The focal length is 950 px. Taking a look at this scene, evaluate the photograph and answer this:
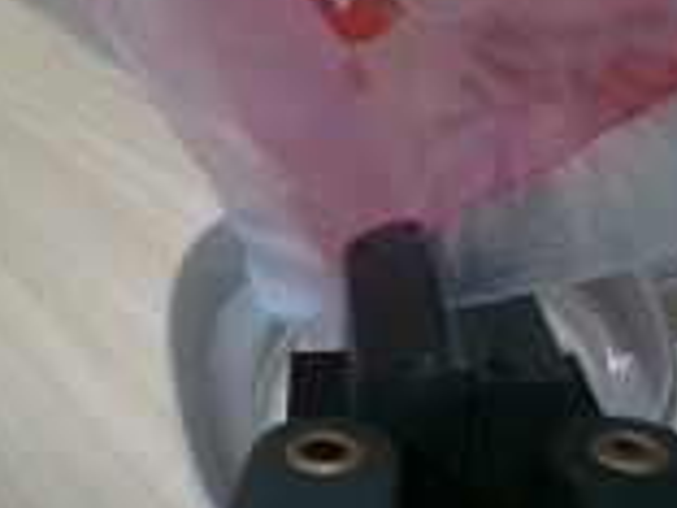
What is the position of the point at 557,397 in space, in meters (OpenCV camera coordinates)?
(0.018, 0.012, 0.079)

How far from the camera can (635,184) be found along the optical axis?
0.284 ft

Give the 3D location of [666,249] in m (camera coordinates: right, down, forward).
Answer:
(0.031, 0.000, 0.089)

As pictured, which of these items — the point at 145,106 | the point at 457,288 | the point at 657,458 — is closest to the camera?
the point at 657,458

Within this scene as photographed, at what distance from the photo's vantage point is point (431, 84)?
99 millimetres

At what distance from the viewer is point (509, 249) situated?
9.6 centimetres

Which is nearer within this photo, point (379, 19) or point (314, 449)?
point (314, 449)

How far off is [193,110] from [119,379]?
0.529ft

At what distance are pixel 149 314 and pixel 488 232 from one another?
0.21m

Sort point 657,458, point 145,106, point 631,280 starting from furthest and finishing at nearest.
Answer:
point 145,106
point 631,280
point 657,458

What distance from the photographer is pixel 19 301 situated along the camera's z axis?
311 mm

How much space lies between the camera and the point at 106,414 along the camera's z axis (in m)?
0.28

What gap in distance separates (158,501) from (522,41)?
199mm

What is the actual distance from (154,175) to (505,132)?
0.25m

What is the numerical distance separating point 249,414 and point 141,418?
12.4cm

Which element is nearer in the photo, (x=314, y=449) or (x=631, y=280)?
(x=314, y=449)

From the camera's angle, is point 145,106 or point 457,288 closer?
point 457,288

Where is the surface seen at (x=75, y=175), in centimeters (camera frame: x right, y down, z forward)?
(-9.5, -2.8, 34.3)

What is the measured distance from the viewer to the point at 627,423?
7.7 cm

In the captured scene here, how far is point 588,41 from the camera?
0.277ft

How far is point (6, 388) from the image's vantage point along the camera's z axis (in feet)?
0.95

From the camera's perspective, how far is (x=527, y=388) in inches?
3.12
